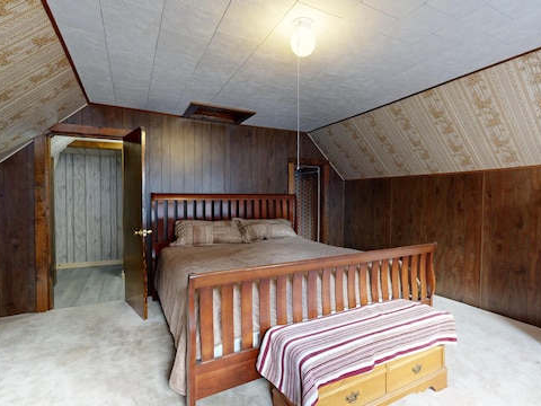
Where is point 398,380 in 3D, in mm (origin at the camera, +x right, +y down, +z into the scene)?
(763, 1054, 1760)

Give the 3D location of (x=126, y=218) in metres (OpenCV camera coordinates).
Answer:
(-1.68, 0.18, 3.64)

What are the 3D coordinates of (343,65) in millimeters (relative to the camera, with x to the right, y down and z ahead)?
(628, -1171, 2560)

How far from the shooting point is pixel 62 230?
5.48 metres

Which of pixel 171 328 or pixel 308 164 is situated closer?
pixel 171 328

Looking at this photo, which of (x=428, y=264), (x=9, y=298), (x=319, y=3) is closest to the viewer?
(x=319, y=3)

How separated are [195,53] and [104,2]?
72cm

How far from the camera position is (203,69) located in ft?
8.92

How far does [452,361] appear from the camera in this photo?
2.30 m

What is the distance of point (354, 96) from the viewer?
327 centimetres

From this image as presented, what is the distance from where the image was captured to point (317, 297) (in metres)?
2.09

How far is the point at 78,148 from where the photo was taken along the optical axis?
551 centimetres

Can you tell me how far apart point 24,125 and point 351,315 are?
327cm

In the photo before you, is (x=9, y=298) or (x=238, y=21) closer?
(x=238, y=21)

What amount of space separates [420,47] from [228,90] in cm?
187

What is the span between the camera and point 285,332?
1.76 meters

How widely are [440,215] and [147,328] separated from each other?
12.0 ft

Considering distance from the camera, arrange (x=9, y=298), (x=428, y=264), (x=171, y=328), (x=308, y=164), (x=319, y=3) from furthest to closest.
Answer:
(x=308, y=164)
(x=9, y=298)
(x=428, y=264)
(x=171, y=328)
(x=319, y=3)

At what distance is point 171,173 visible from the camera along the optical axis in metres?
4.11

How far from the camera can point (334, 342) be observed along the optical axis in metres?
1.63

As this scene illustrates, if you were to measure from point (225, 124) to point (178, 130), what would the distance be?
26.4 inches

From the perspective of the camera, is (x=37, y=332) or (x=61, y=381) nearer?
(x=61, y=381)

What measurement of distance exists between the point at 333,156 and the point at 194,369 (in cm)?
403
